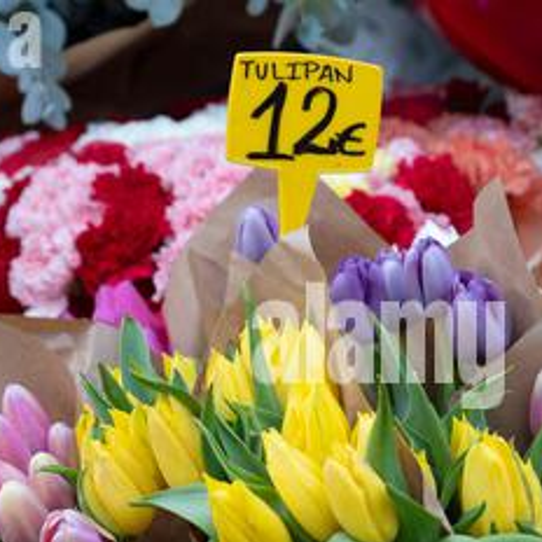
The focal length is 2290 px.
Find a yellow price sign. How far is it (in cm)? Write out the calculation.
Pixel: (302, 120)
Edges: (260, 167), (358, 64)
Size in pixels = sqrt((358 - 260)**2 + (167 - 64)**2) = 142 px
True size ~ 8.4 cm
Depth = focal length * true size / size in pixels = 2290 * 8.4 / 142 = 135.5 cm
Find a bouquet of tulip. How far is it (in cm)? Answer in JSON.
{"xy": [407, 461], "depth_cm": 119.3}
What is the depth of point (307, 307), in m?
1.280
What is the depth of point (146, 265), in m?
1.640
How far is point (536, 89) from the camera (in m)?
1.902
